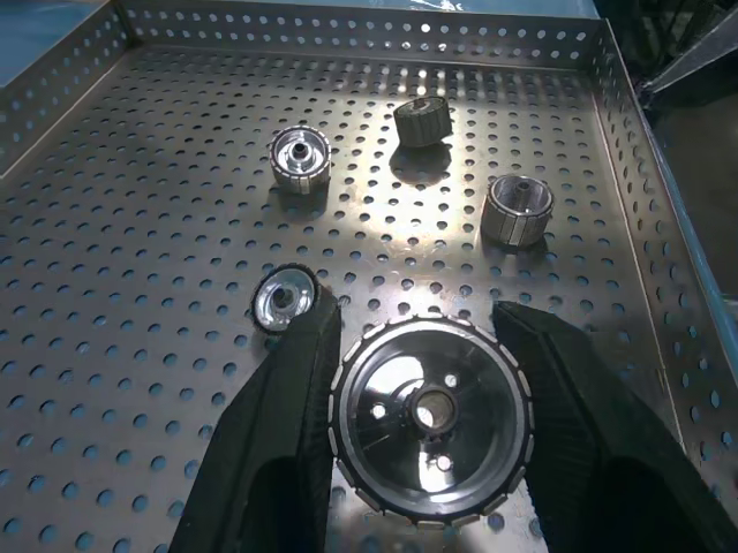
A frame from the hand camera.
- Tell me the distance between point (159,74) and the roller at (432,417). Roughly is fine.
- 395mm.
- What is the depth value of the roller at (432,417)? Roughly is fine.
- 81mm.
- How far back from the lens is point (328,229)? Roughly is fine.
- 258mm.
